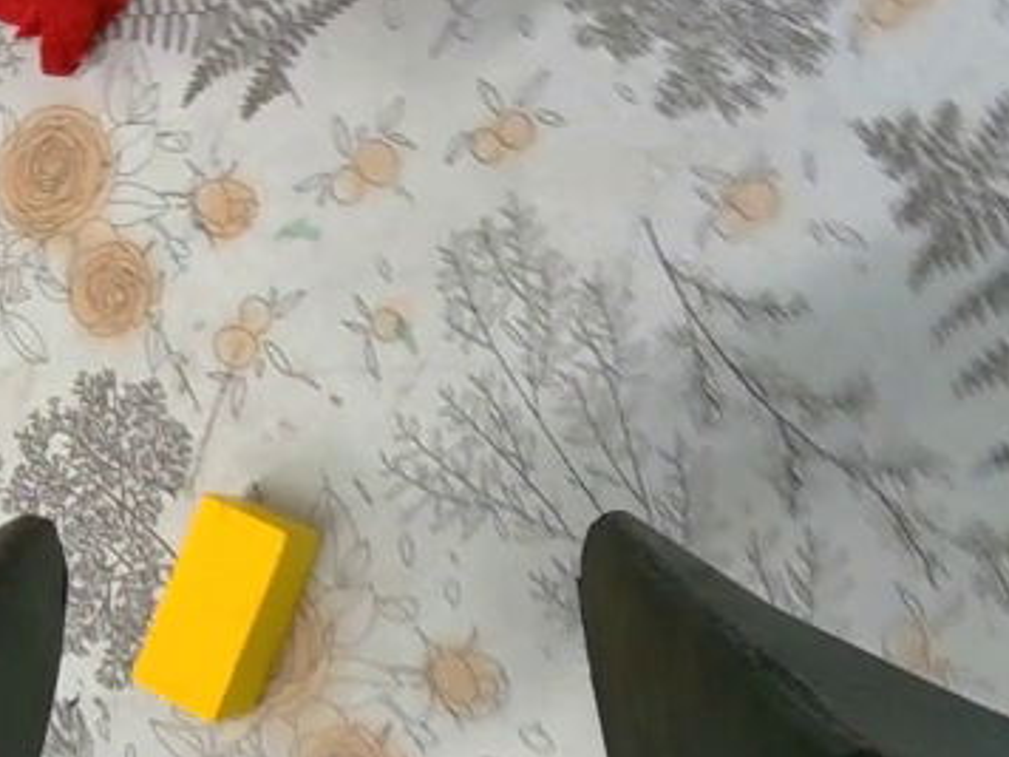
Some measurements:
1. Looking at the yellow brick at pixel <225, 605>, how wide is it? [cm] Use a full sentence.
The breadth of the yellow brick at pixel <225, 605> is about 3.4 centimeters.
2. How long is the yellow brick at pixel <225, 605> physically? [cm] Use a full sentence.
From one end to the other, the yellow brick at pixel <225, 605> is roughly 5.3 centimeters.
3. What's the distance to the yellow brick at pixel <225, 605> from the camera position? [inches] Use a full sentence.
The yellow brick at pixel <225, 605> has a depth from the camera of 11.6 inches.
